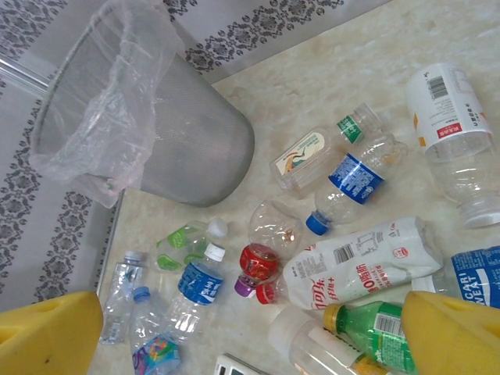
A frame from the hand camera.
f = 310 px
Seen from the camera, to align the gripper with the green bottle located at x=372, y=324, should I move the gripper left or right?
right

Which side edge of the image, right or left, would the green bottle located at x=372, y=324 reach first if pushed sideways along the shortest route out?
right

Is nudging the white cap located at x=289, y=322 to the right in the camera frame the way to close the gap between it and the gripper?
no

